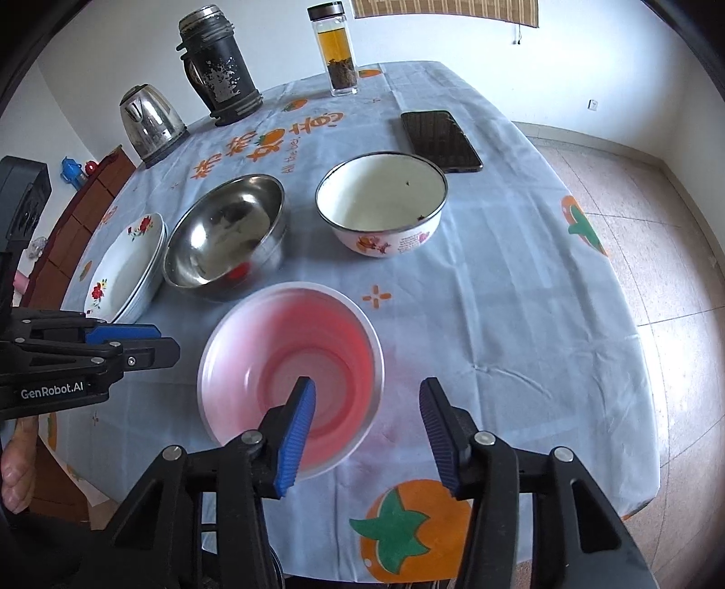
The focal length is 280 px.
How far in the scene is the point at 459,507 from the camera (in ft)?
0.455

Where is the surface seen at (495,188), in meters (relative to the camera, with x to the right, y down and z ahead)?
(0.137, -0.131, 0.251)

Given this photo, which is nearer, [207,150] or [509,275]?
[509,275]

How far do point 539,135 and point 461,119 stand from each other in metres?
2.048

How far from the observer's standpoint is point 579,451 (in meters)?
0.135

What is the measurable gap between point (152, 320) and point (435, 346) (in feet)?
0.975

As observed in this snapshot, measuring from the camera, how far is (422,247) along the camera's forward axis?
0.753ft

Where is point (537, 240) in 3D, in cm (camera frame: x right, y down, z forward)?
(15.8, -6.6, 21.5)

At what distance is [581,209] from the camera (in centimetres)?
22.6

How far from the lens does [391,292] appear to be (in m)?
0.216

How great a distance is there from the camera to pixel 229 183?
0.230m

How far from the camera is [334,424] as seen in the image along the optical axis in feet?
0.578

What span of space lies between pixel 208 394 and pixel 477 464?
0.502 feet

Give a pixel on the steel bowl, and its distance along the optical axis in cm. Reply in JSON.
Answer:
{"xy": [224, 236], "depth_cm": 24.1}

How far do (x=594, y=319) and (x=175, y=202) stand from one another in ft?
1.880

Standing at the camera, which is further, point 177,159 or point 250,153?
point 177,159

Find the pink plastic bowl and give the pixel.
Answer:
[290, 381]

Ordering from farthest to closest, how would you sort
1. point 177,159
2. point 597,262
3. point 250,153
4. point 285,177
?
point 177,159 > point 250,153 > point 285,177 > point 597,262

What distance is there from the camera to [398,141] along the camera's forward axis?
316 millimetres
